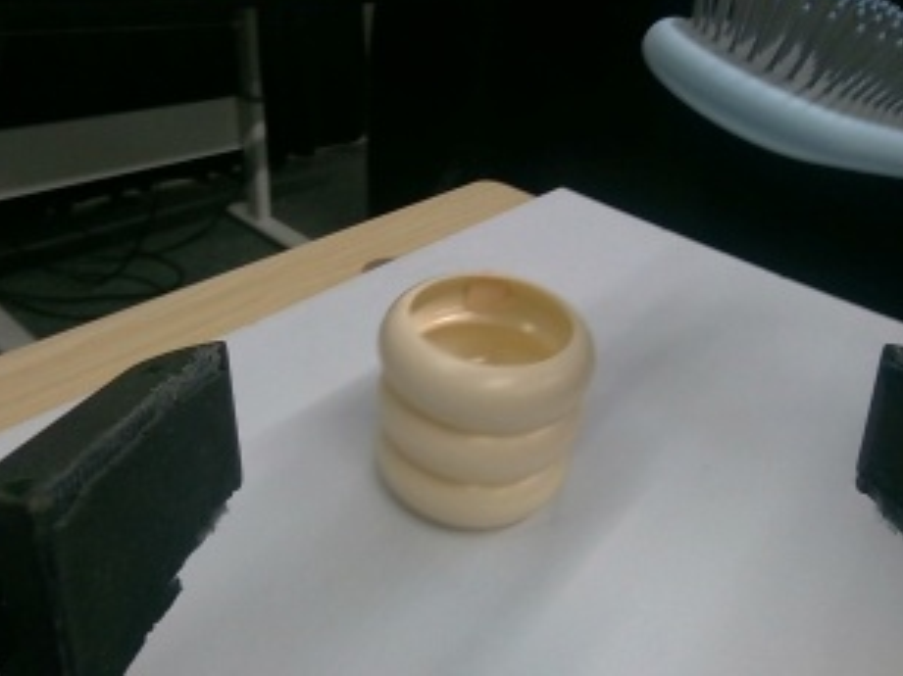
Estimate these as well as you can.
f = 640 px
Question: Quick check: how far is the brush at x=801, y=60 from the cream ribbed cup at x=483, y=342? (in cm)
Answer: Around 20.6 centimeters.

